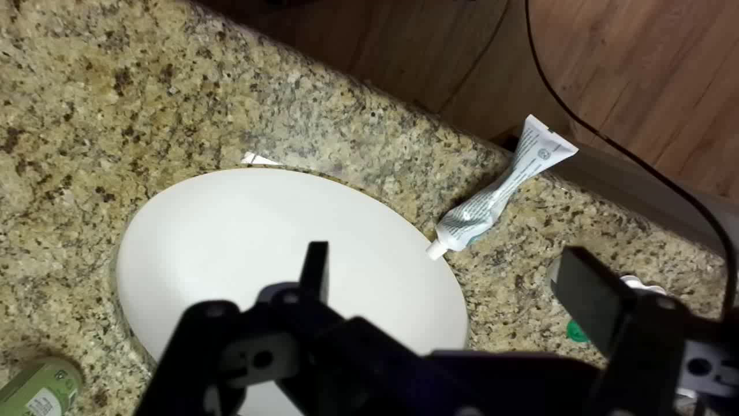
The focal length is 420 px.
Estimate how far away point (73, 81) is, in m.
0.40
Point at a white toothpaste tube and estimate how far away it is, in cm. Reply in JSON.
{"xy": [491, 199], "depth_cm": 40.1}
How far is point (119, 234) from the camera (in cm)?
45.0
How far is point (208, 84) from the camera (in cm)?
39.8
